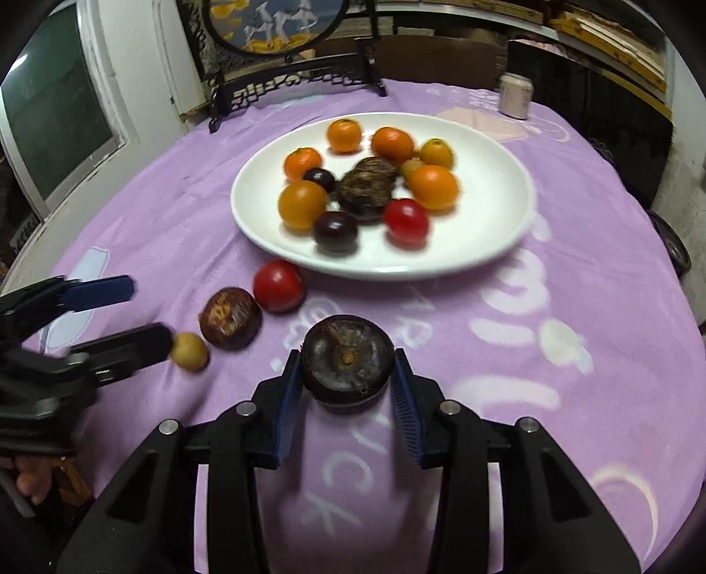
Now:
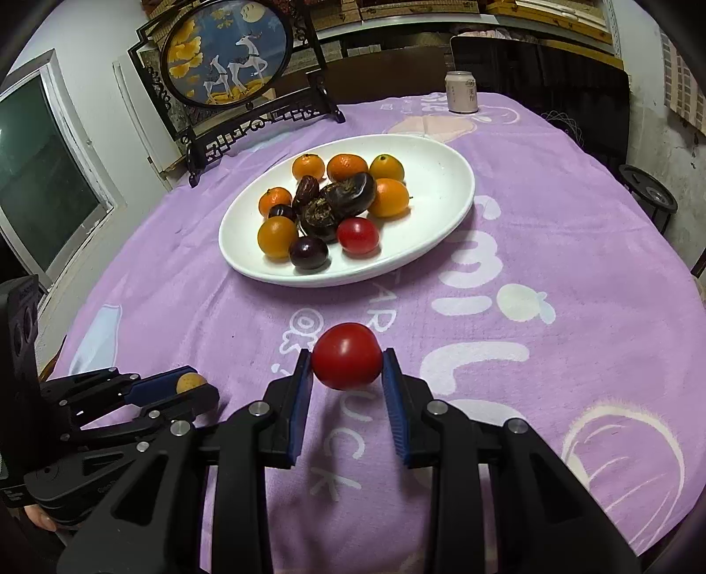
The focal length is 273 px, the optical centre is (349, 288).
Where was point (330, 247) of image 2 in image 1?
[363, 230]
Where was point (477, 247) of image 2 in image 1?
[524, 269]
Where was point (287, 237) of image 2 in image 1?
[314, 208]
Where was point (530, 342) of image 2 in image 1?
[562, 390]
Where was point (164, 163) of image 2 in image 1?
[186, 106]
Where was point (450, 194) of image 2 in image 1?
[506, 202]
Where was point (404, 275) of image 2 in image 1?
[443, 282]
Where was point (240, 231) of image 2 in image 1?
[257, 189]
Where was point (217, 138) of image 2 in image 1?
[247, 86]
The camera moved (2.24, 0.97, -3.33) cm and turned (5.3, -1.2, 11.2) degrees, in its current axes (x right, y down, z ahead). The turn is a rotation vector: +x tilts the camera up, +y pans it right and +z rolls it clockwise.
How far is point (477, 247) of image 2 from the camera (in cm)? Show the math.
Match in image 1: (524, 269)
Lens distortion: too large to triangulate
Depth by eye ≈ 19.5 cm
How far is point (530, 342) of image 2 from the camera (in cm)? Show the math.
Match in image 1: (562, 390)
Lens distortion: too large to triangulate
Depth by eye ≈ 13.6 cm
